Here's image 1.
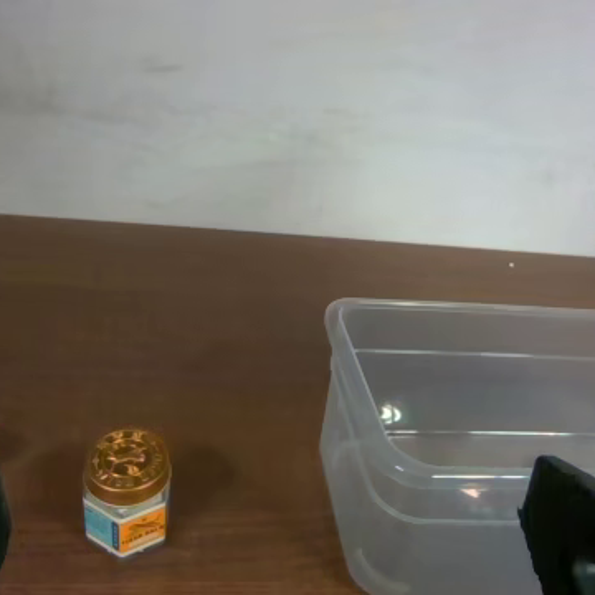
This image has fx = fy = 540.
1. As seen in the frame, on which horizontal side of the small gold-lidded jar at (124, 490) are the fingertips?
Right
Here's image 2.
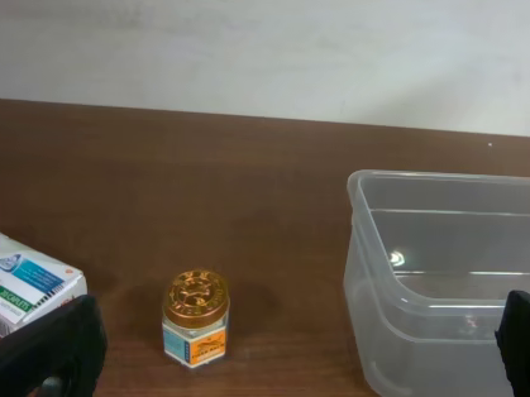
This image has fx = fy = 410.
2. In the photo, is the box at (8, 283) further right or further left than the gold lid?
Left
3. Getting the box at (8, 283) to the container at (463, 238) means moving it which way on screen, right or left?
Right
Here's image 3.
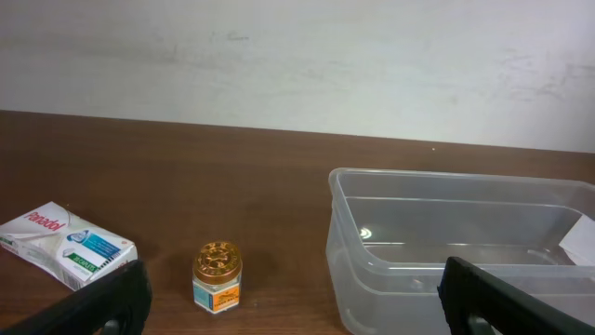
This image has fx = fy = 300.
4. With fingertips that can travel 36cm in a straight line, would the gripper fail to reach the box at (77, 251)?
No
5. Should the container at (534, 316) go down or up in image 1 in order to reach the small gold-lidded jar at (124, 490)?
Down
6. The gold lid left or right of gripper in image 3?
Left
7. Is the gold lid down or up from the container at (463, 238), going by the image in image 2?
Down
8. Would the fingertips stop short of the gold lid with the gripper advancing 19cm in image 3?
No
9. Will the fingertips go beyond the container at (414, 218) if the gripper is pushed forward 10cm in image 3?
No
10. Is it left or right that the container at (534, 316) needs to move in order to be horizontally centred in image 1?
Left
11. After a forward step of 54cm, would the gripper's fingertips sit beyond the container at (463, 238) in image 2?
Yes
